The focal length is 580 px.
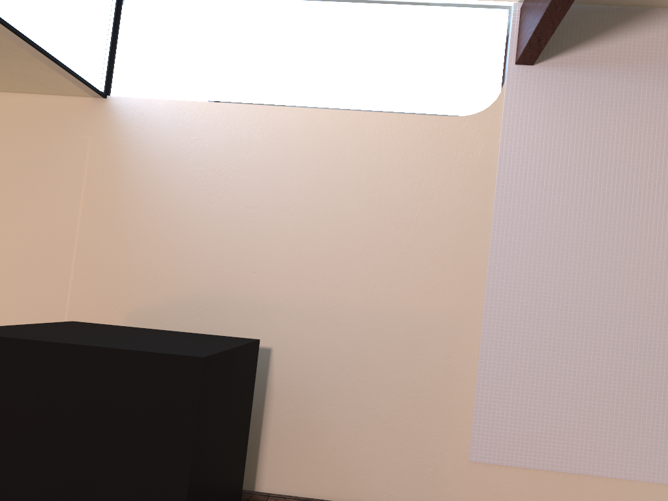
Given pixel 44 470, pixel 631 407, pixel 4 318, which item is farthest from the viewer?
pixel 4 318

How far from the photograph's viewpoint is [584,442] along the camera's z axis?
2727 mm

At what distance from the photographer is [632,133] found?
9.12 feet

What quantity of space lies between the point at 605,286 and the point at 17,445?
2501 millimetres

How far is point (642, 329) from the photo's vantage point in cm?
271

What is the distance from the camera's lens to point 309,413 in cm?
285

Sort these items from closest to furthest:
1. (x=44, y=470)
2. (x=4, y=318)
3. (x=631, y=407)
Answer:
(x=44, y=470) → (x=631, y=407) → (x=4, y=318)

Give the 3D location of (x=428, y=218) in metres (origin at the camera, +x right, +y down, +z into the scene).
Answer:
(0.47, -0.27, 2.83)

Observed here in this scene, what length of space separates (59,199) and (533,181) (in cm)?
241

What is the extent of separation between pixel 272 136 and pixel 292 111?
0.16m

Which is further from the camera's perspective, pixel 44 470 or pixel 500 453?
pixel 500 453

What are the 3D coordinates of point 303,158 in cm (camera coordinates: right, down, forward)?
(-15, -58, 291)

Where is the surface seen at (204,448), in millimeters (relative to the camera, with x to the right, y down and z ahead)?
(-422, 570, 1883)

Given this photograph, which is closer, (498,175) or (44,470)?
(44,470)

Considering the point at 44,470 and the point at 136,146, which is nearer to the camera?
the point at 44,470

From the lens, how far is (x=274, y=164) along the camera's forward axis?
2.92m

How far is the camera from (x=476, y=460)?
2.77m

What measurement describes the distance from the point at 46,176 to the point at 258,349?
1.52 m

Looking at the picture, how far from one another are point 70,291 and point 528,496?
8.15 feet

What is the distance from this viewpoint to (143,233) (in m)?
2.95

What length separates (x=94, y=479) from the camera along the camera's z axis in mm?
1781

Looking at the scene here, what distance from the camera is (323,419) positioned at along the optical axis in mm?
2838

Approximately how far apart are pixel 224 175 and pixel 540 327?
1.72m
